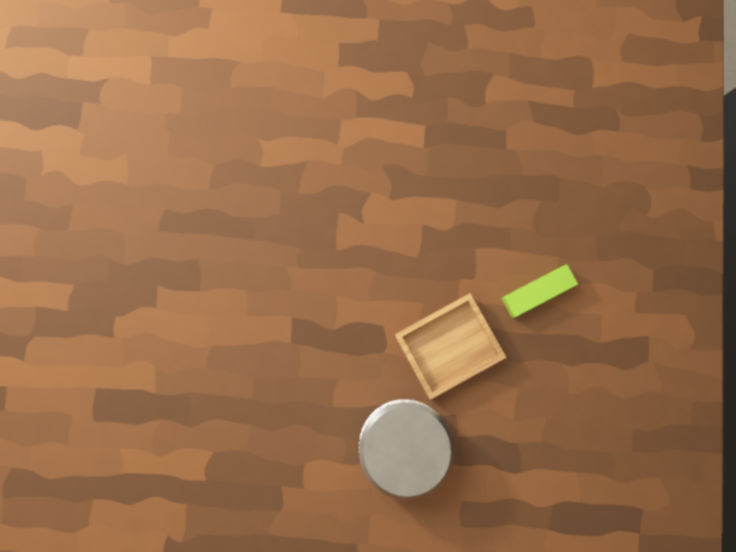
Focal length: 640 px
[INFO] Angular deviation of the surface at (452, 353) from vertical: 90°
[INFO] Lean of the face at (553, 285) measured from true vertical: 90°
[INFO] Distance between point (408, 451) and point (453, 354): 4.0 inches
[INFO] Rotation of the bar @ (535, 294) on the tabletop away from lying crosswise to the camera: 27°
